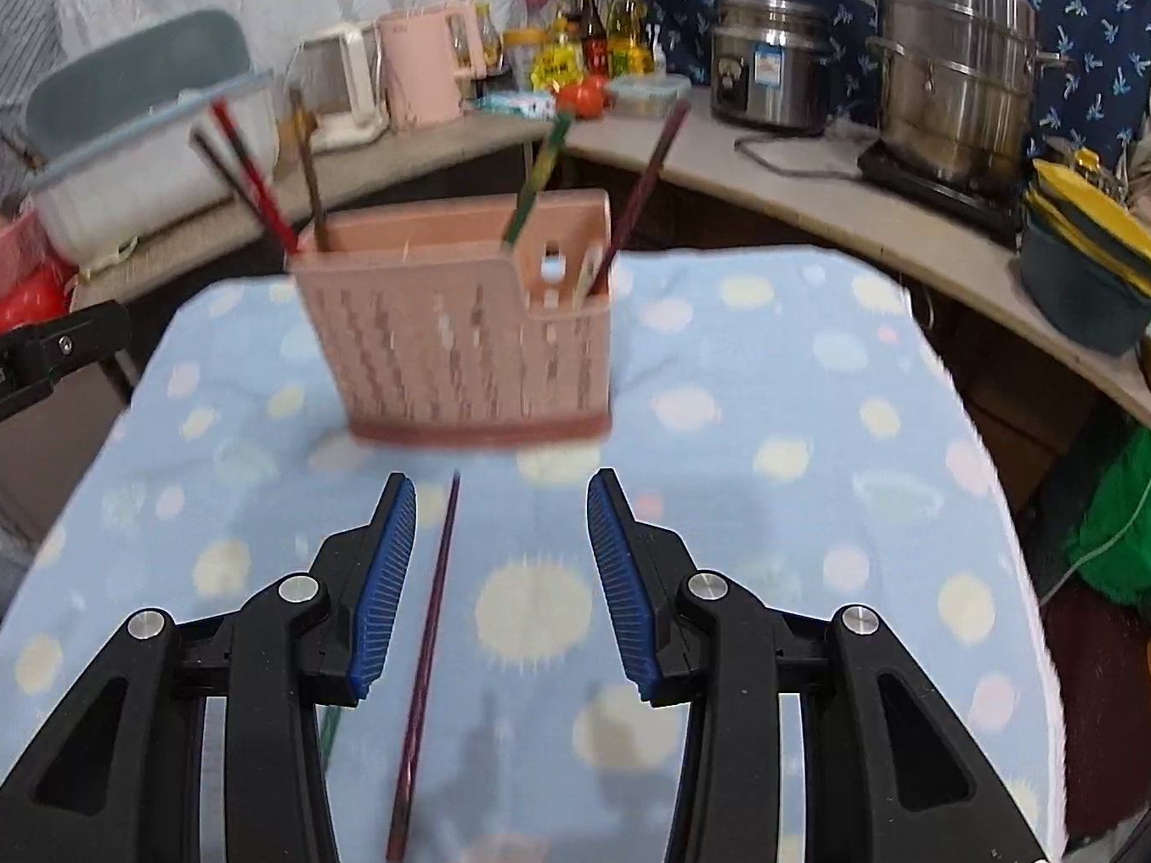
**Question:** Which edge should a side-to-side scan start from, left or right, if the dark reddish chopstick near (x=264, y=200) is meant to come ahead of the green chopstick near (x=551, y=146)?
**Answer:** Left.

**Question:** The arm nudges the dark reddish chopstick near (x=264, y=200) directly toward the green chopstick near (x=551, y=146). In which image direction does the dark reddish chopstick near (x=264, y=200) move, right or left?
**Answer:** Right.

